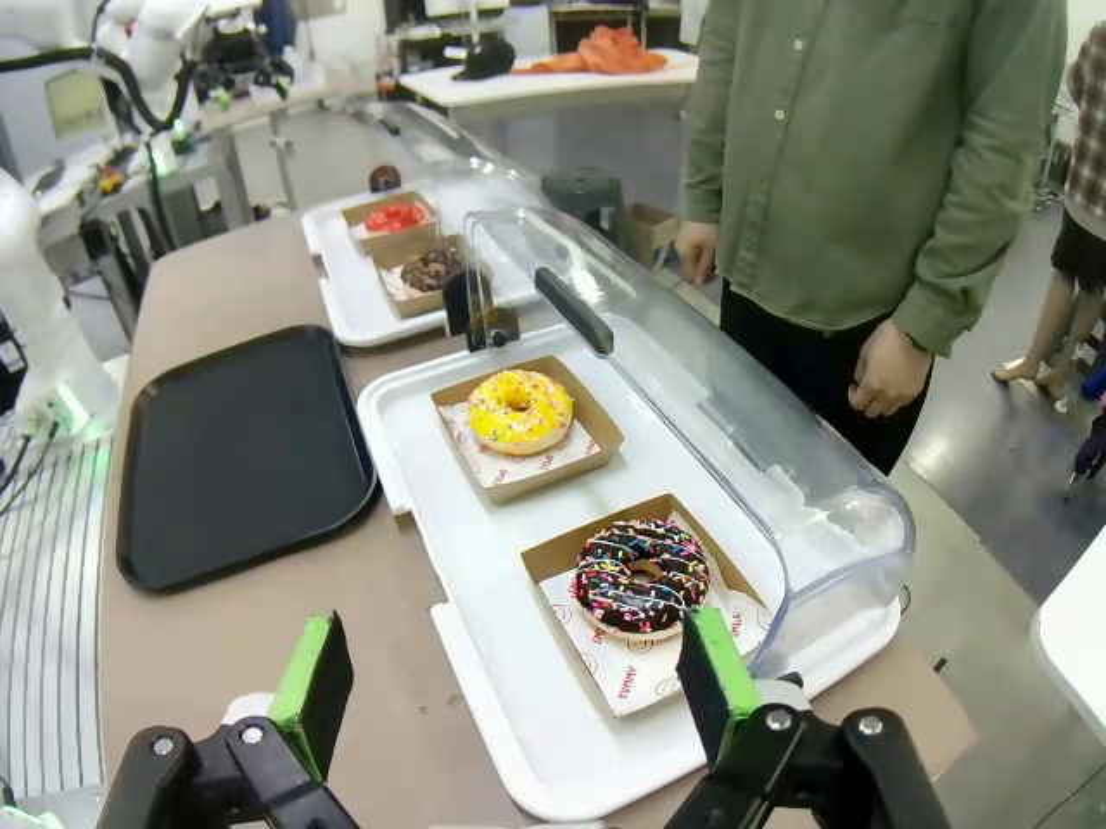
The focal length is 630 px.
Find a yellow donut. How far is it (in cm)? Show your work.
Pixel: (521, 413)
Edge pixels: (469, 412), (571, 412)
Apparent size = 571 - 469 = 102 px
Physical size: about 9.0 cm
Depth = focal length * physical size / apparent size = 630 * 9.0 / 102 = 55.6 cm
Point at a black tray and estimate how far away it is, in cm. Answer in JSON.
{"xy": [247, 465], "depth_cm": 56.4}
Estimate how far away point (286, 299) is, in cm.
80.0
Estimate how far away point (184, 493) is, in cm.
53.8
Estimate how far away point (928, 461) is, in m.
1.471
